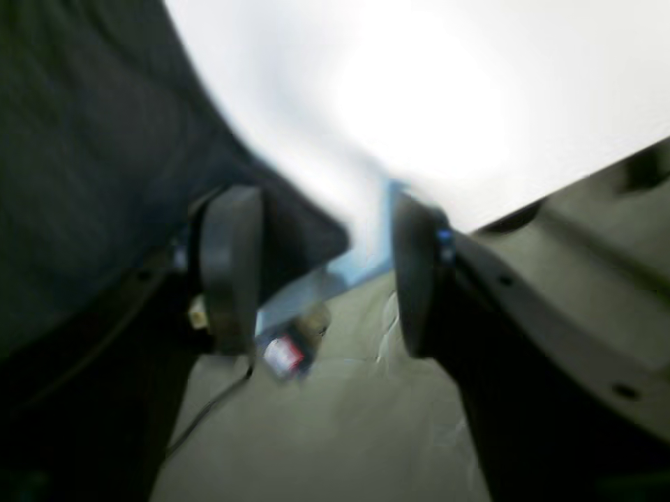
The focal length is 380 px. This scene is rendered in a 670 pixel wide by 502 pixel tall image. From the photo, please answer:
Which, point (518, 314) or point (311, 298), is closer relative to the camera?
point (518, 314)

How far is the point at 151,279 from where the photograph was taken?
0.08 m

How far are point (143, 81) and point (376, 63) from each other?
0.08 m

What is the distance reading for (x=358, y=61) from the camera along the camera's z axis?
12.7 cm

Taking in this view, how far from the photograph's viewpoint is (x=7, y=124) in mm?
129

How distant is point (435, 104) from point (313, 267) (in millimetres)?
73

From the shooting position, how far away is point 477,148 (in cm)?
13.8

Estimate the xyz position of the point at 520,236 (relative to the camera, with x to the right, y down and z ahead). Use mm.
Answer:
(74, -6, 154)

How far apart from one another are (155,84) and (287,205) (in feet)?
0.20

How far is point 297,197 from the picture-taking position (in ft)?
0.46

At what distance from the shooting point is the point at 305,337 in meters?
0.16

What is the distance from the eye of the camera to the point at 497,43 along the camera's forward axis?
0.417ft

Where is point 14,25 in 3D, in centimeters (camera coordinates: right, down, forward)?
(-10.4, -7.3, 12.0)

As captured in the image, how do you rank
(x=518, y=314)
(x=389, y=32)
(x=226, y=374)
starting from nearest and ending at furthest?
(x=518, y=314) < (x=389, y=32) < (x=226, y=374)

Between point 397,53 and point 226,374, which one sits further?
point 226,374

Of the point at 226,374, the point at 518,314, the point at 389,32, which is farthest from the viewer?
the point at 226,374

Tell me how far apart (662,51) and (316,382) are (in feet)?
0.58

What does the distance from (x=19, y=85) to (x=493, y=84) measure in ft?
0.53

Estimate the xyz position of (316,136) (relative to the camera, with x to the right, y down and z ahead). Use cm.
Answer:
(-0.7, -4.0, 13.4)

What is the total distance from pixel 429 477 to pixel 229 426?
0.10m

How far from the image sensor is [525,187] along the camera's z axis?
143mm

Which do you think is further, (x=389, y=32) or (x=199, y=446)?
(x=199, y=446)

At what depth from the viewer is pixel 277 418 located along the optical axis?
0.573 feet
